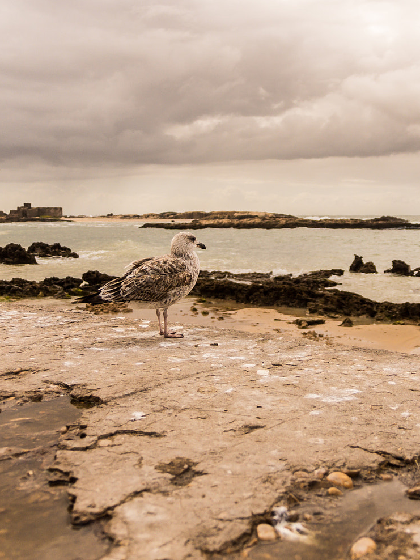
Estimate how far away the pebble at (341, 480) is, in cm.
233.2
